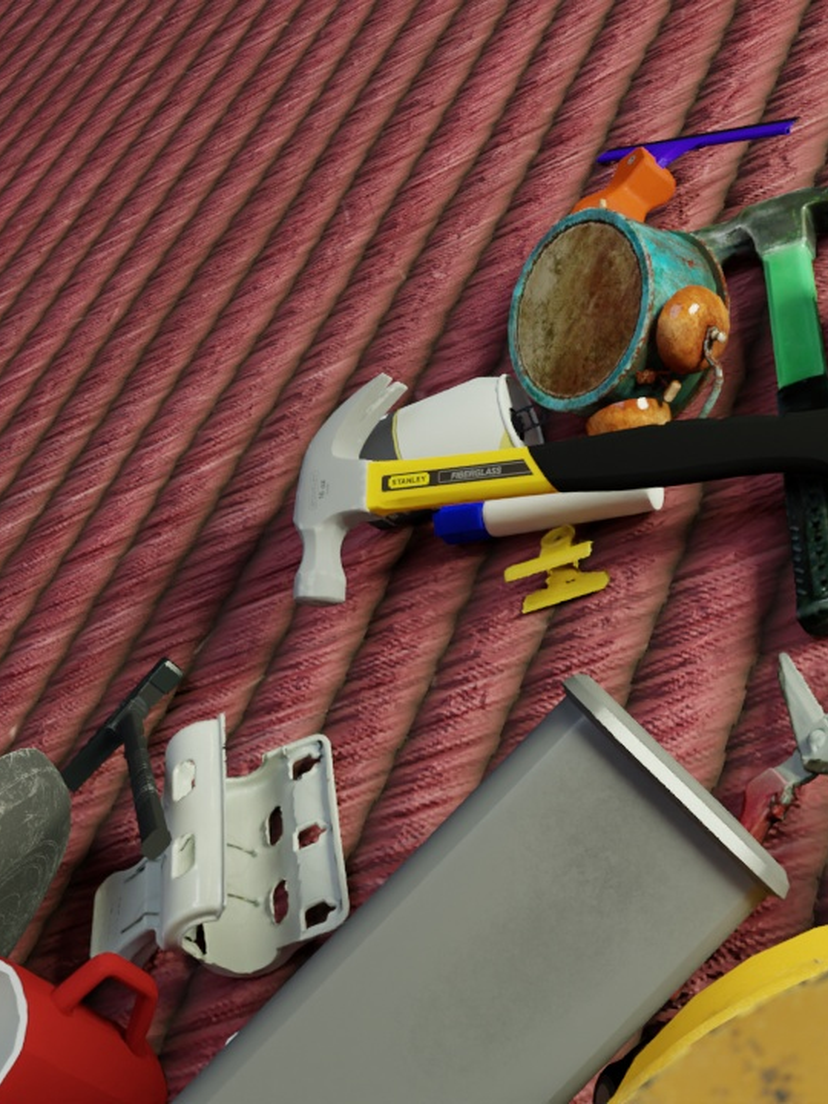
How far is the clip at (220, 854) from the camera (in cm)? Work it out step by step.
Opposite edges: (220, 716), (220, 974)
Real size across the line of sight ≈ 13.1 cm
Size in the image = 974 - 716 = 258 px
Focal length ≈ 1410 px
Distance from the camera = focal length × real size / size in the image = 1410 × 13.1 / 258 = 71.6 cm
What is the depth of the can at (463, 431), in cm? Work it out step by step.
Opposite edges: (371, 524), (540, 413)
Real size across the line of sight ≈ 12.0 cm
Size in the image = √((540 - 371)² + (524 - 413)²) = 202 px
Distance from the camera = focal length × real size / size in the image = 1410 × 12.0 / 202 = 83.8 cm
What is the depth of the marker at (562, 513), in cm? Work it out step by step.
Opposite edges: (433, 526), (663, 499)
Real size across the line of sight ≈ 13.0 cm
Size in the image = √((663 - 433)² + (526 - 499)²) = 232 px
Distance from the camera = focal length × real size / size in the image = 1410 × 13.0 / 232 = 79.0 cm
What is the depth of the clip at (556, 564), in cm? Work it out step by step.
Opposite edges: (508, 582), (588, 541)
Real size across the line of sight ≈ 4.9 cm
Size in the image = √((588 - 508)² + (582 - 541)²) = 90 px
Distance from the camera = focal length × real size / size in the image = 1410 × 4.9 / 90 = 76.8 cm
